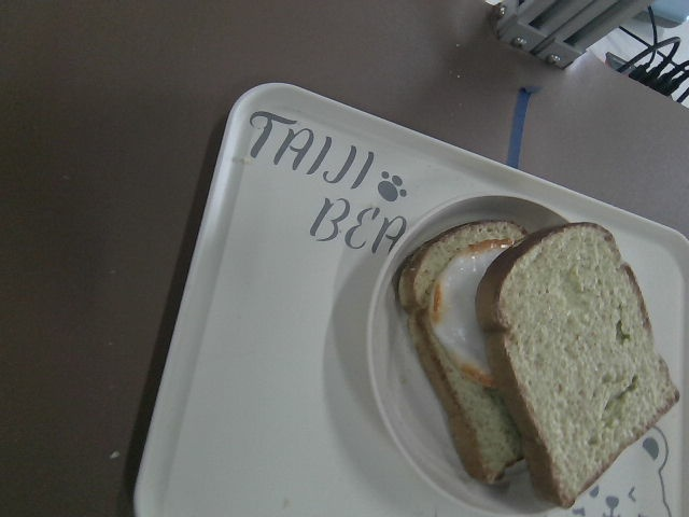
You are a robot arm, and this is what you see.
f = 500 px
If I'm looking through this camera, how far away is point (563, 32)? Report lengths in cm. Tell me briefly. Seen from the camera, point (563, 32) lies at a depth of 35.4 cm.
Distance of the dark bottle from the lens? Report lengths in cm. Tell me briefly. No dark bottle in view, so I can't say.
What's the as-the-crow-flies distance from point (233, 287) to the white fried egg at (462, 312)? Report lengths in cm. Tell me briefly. Measured in 3D, the distance from point (233, 287) to the white fried egg at (462, 312) is 12.8 cm.
